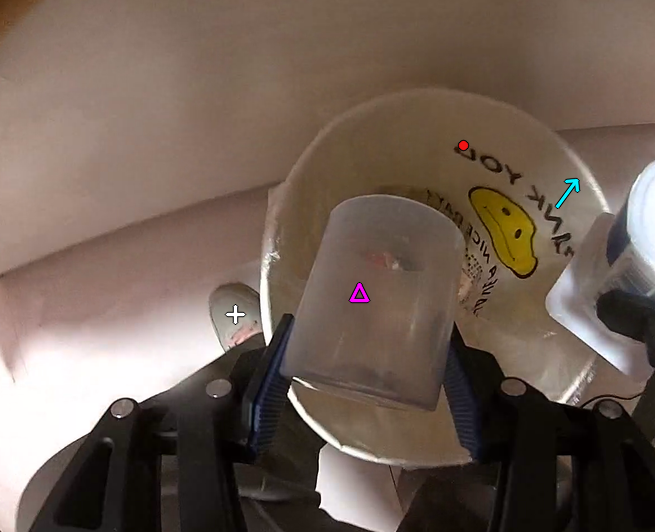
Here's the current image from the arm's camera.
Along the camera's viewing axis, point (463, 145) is 251 millimeters out.
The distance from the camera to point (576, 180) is 185 millimeters.
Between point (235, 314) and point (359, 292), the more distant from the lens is point (235, 314).
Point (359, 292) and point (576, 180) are 203 millimeters apart.
